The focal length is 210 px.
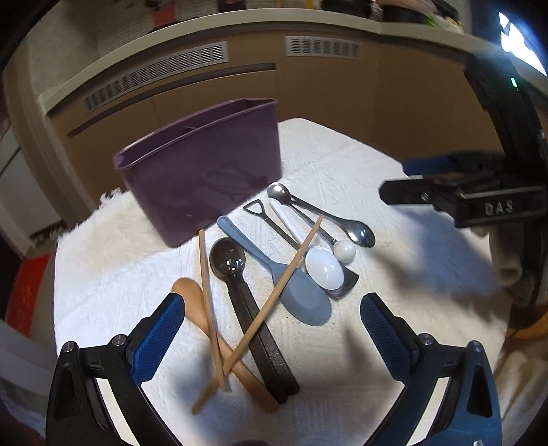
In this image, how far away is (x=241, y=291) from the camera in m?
0.179

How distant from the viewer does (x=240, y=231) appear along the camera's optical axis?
0.229 meters

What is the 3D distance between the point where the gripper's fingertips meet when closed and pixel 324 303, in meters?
0.056

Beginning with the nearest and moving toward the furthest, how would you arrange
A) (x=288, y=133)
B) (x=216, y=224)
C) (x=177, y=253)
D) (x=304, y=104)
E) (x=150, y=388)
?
(x=150, y=388)
(x=177, y=253)
(x=216, y=224)
(x=288, y=133)
(x=304, y=104)

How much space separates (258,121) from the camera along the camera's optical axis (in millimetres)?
199

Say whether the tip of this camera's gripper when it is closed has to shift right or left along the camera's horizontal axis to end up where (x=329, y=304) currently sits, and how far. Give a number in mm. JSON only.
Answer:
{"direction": "right", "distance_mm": 48}

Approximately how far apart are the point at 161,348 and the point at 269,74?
770 millimetres

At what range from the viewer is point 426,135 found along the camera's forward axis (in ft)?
1.780

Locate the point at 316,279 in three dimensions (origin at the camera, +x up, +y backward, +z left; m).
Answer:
(-0.039, -0.174, -0.038)

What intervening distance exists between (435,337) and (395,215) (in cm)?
15.2

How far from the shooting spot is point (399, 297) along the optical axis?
0.163 metres

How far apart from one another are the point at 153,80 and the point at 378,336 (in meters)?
0.830

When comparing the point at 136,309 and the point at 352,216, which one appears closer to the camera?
the point at 136,309

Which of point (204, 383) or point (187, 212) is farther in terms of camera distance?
point (187, 212)

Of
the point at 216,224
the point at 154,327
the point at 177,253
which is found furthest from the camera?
the point at 216,224

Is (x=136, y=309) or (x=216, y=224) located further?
(x=216, y=224)

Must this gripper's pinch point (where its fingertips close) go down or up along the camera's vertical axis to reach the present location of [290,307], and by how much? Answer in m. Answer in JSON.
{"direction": "down", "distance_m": 0.024}

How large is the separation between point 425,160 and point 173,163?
0.234 meters

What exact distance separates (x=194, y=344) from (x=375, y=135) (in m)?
0.969

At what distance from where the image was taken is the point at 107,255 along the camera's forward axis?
0.709 ft

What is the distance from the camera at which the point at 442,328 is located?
0.134m

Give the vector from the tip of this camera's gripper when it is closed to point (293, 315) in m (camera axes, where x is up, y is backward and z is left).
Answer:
(-0.032, -0.033, -0.017)

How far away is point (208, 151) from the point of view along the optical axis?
180 millimetres

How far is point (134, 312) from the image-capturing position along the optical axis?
0.552 ft

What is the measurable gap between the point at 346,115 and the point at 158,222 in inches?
32.36

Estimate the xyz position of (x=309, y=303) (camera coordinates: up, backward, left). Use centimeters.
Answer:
(-5.4, -15.8, -2.9)

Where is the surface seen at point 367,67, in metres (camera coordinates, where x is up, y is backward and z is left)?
(0.634, -0.562, -0.362)
